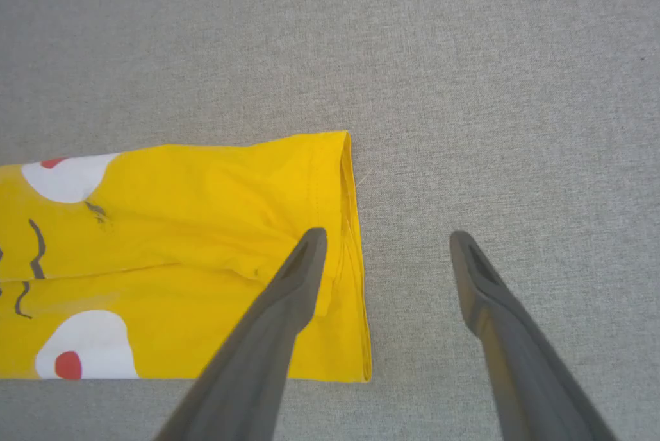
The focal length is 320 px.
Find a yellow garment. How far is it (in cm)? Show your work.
Pixel: (147, 236)
Opposite edges: (168, 146), (168, 377)
Size in the image = 377 - 146 = 231 px
Physical size ≈ 13.2 cm
Distance = focal length × physical size / size in the image = 320 × 13.2 / 231 = 18.3 cm
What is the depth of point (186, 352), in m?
0.177
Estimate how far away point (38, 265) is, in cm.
18.7
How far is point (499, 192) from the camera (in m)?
0.169
